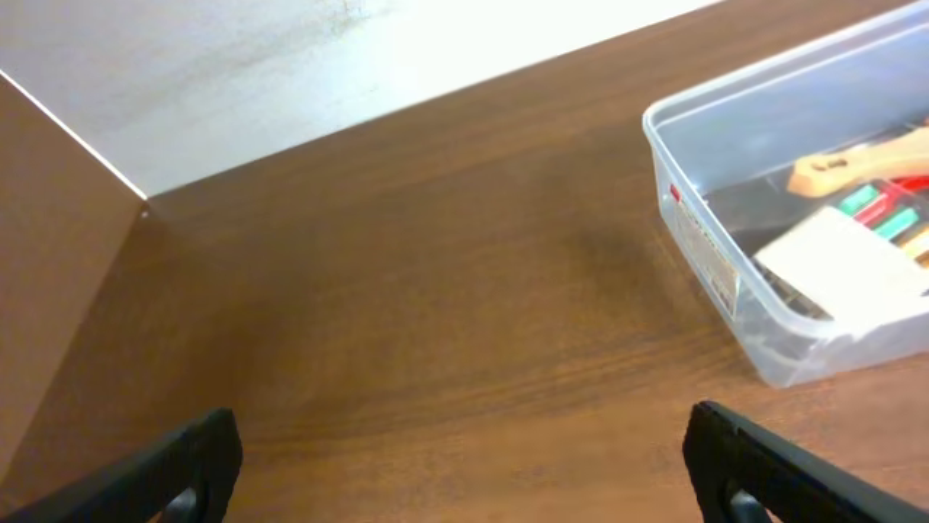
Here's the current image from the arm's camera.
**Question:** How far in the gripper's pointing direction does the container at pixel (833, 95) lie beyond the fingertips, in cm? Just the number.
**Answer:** 27.6

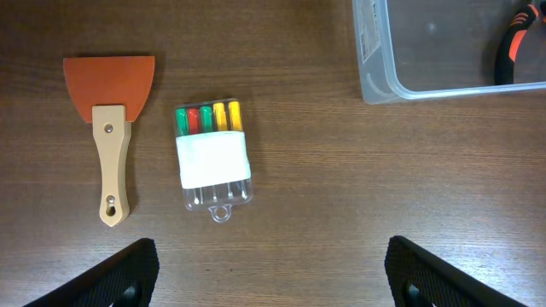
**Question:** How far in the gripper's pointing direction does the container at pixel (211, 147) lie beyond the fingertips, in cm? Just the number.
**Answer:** 18.4

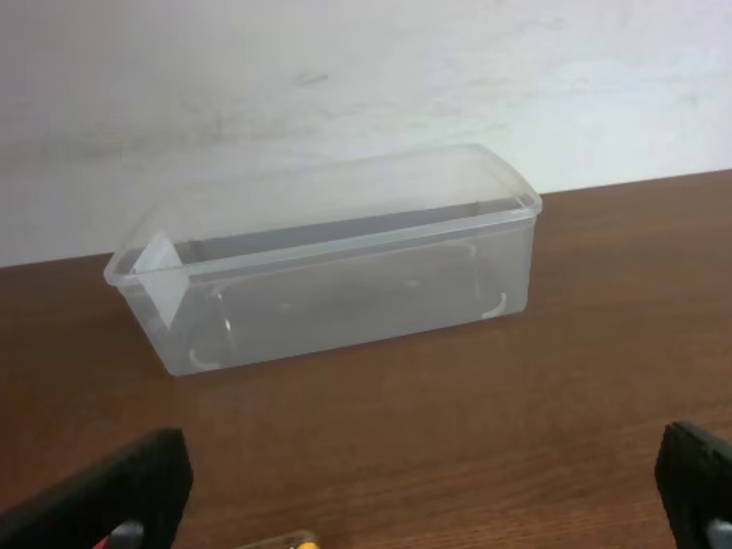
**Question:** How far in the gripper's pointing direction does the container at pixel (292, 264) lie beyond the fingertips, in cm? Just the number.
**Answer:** 23.5

